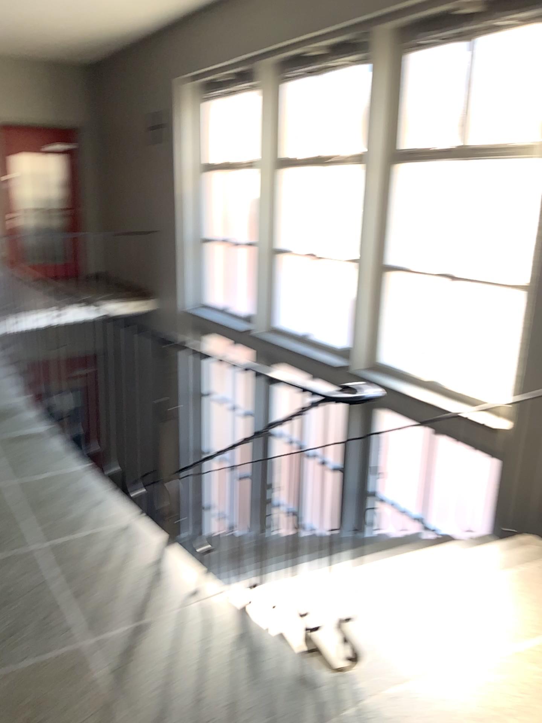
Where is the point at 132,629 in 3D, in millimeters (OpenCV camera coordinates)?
(-484, 937, 2092)

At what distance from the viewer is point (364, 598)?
231cm

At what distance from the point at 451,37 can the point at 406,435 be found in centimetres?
293

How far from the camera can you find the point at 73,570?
2398mm

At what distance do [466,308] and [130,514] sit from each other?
2.81m

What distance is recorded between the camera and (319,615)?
2.21 meters

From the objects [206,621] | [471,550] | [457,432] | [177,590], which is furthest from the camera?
[457,432]

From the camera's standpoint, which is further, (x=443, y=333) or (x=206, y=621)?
(x=443, y=333)

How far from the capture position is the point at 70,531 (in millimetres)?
2672

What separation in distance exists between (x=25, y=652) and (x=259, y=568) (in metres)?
1.16

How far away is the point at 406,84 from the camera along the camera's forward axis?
15.3 feet

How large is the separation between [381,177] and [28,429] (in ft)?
10.4

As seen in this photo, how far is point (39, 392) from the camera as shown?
3729mm

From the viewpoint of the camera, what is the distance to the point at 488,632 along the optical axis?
6.92ft

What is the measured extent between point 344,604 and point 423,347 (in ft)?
9.02

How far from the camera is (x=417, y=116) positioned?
4637mm

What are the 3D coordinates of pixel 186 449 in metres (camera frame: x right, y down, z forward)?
(-0.34, 0.35, 2.38)

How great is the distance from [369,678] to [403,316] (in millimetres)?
3254

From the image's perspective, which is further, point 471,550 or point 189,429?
point 471,550

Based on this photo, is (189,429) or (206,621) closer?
(206,621)

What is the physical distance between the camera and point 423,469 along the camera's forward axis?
4789 millimetres

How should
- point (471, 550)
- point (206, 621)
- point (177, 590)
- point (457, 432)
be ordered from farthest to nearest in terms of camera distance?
1. point (457, 432)
2. point (471, 550)
3. point (177, 590)
4. point (206, 621)

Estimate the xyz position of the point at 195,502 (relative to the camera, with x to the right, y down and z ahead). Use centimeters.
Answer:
(-31, 58, 244)
